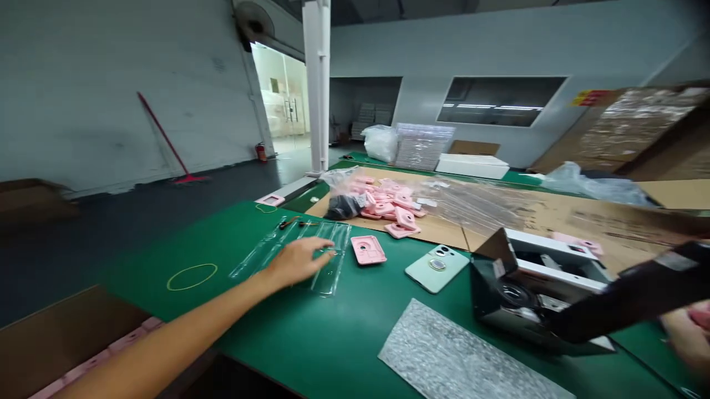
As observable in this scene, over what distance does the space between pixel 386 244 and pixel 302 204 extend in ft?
1.235

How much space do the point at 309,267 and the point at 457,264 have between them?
35.3cm

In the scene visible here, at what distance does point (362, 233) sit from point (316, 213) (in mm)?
201

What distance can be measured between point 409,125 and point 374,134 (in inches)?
11.05

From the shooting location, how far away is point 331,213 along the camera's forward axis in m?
0.568

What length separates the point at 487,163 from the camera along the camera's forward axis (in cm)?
113.7

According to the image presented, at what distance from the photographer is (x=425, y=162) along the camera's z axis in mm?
1151

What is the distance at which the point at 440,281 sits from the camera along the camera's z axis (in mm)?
371

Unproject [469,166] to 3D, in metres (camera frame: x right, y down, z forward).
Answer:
(0.803, -0.316, 1.139)

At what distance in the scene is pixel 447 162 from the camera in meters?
1.157

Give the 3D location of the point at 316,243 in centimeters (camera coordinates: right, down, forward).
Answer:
(-6.1, 10.3, 33.0)

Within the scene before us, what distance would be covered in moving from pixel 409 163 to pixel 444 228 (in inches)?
31.71

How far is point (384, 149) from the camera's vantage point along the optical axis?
130.5 cm

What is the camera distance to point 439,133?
1.003 m

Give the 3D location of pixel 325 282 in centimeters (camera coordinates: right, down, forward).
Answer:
(-4.8, 21.9, 35.7)

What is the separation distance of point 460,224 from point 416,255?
0.246m

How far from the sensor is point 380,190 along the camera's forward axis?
70.6 cm

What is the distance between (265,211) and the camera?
1.957 feet
